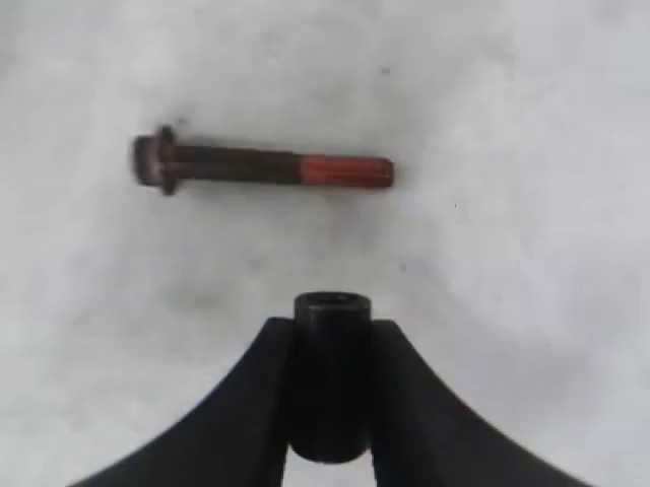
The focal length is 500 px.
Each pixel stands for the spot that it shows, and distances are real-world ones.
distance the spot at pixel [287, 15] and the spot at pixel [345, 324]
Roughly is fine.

11 cm.

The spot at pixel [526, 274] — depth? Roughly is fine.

16 cm.

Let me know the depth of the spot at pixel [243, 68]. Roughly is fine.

16 cm.

